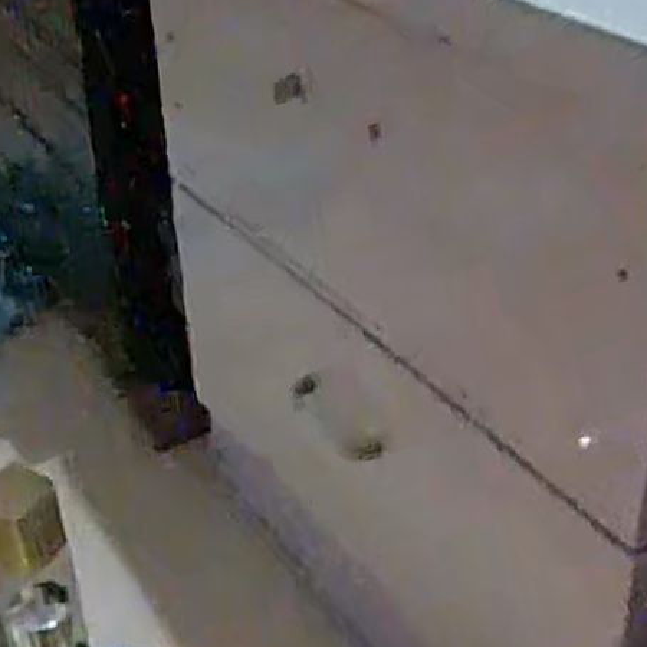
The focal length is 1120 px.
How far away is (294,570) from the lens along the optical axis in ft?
2.860

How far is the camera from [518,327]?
871mm

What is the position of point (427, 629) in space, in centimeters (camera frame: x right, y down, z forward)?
(7.6, 22.7, 86.1)

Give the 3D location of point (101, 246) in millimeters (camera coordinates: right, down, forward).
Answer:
(-203, -70, 1010)

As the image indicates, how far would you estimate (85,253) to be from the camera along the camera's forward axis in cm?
101.6

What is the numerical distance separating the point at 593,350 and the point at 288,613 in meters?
0.303

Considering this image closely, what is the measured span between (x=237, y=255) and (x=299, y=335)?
8.1 cm

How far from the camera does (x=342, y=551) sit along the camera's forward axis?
0.855 metres

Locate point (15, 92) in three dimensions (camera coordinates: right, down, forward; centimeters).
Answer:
(-26.5, -19.9, 93.9)

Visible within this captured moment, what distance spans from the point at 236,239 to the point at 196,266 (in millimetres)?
41

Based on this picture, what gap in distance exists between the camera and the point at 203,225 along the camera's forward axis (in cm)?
87.8

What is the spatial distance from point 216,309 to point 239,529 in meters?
0.176

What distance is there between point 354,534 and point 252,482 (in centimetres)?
8.8

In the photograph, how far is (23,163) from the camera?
100.1 cm

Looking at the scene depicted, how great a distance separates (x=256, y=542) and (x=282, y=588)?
4.0cm

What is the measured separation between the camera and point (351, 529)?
85.2 centimetres

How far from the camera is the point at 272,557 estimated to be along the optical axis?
87.1cm

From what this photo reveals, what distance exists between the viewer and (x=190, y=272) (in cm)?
89.2
